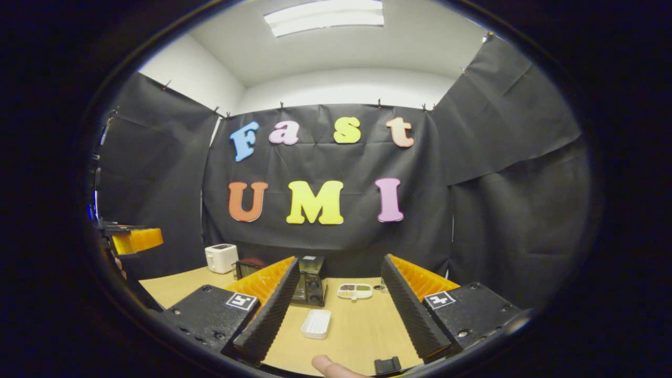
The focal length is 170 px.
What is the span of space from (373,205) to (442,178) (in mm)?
557

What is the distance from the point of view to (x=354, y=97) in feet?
4.606

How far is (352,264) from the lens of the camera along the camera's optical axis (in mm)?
950

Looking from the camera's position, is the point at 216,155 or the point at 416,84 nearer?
the point at 216,155

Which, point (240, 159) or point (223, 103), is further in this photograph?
point (223, 103)

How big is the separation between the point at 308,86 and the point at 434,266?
223.8 cm

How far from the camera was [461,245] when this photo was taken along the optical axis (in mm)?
792

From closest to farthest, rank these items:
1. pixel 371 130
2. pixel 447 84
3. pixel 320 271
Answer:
pixel 320 271 → pixel 371 130 → pixel 447 84

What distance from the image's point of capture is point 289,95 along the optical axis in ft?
4.900

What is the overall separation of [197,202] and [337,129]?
1.181 meters

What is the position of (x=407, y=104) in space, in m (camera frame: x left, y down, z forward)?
(-0.623, -0.892, 1.234)

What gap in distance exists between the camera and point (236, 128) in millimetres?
1080

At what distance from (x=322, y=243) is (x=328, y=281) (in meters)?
0.271

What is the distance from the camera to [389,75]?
153.9 cm

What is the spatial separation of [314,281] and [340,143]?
0.985m

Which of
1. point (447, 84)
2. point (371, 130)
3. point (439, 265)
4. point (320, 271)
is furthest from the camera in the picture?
point (447, 84)

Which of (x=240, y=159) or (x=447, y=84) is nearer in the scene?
(x=240, y=159)

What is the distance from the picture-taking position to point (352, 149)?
1.129m

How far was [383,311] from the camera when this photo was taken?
470mm

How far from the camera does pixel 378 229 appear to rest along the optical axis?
3.247ft

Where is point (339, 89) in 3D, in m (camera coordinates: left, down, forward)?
(-0.018, -1.222, 1.466)

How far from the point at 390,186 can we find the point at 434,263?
672 millimetres

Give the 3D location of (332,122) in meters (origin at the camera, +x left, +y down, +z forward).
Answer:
(0.039, -0.608, 1.198)
